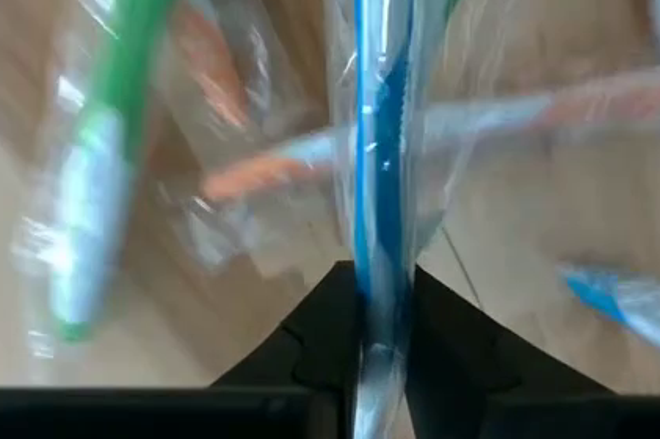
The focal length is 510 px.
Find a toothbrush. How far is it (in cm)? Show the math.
Pixel: (104, 149)
Edges: (78, 117), (143, 134)
Apparent size = sqrt((143 - 78)^2 + (134 - 117)^2) = 67 px
True size ≈ 1.4 cm
Depth = focal length * true size / apparent size = 510 * 1.4 / 67 = 10.7 cm
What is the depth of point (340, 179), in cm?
12.9
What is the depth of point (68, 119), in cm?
12.4
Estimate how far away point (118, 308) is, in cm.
14.4
